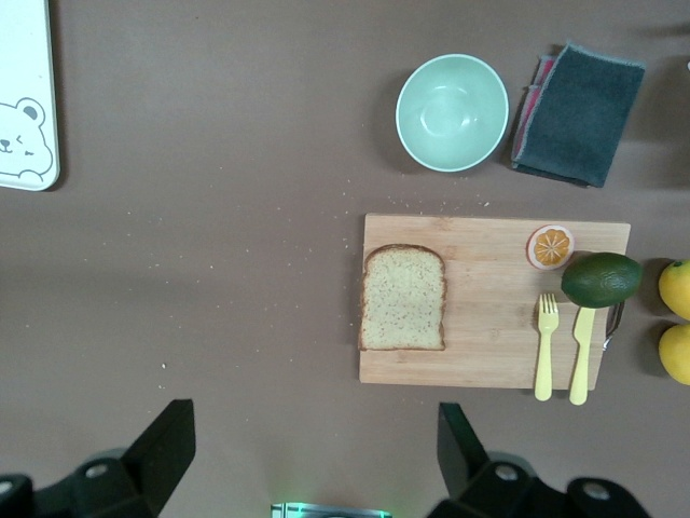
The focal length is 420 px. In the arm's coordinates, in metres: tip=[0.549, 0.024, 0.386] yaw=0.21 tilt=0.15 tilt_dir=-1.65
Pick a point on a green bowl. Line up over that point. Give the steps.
Green bowl: pixel (451, 112)
Where the gripper would land: (349, 229)
Gap right in the image ≈ 0.119 m
Gap up in the image ≈ 0.140 m
Image right, in the arm's axes = (cos(yaw), sin(yaw)) = (cos(0.21), sin(0.21)) = (0.978, 0.208)
Image up, in the arm's axes = (-sin(yaw), cos(yaw)) = (-0.208, 0.978)
Move = gap right × image right + gap up × image up = 0.119 × (0.978, 0.208) + 0.140 × (-0.208, 0.978) = (0.087, 0.162) m
New position = tip + move = (0.549, 0.024) + (0.087, 0.162) = (0.636, 0.186) m
Distance to move = √(0.087² + 0.162²) = 0.184 m
Lined up before moving (within 0.02 m)? 0.184 ≥ 0.02, so no
